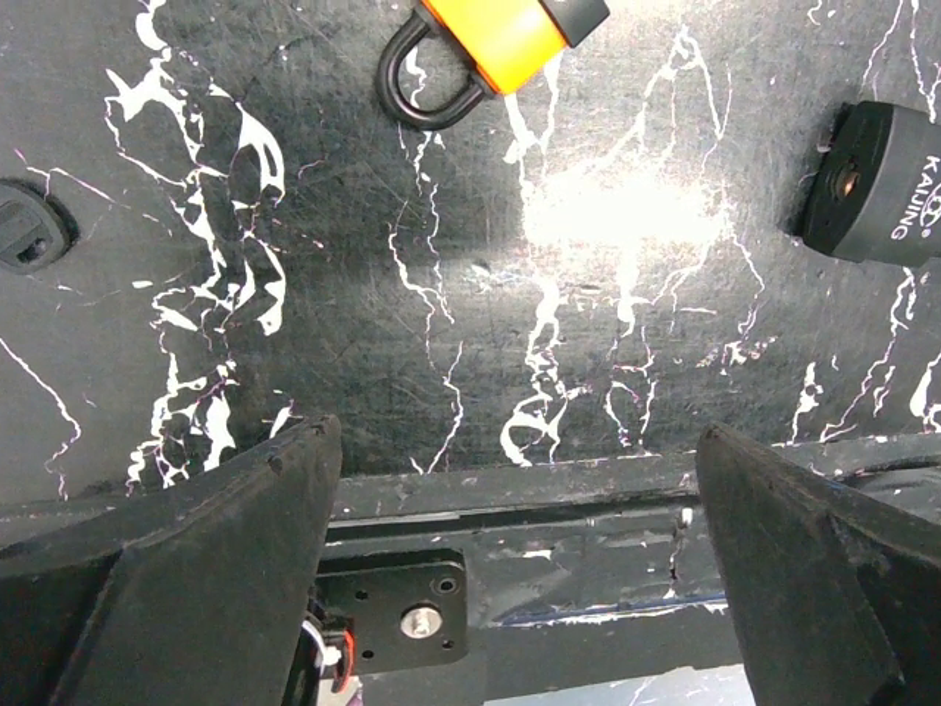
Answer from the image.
> Where the black padlock at <915, 197> is the reference, is the key at <11, 221> right or left of it in the photo?
left
> To reach the key at <11, 221> in this image, which way should the orange padlock at <512, 33> go vertically?
down
> With the black padlock at <915, 197> as the reference, is the orange padlock at <512, 33> to its left or right in the image?
left
> Looking at the frame, which way is the black padlock at <915, 197> from the orange padlock at <512, 33>, up or down?
down
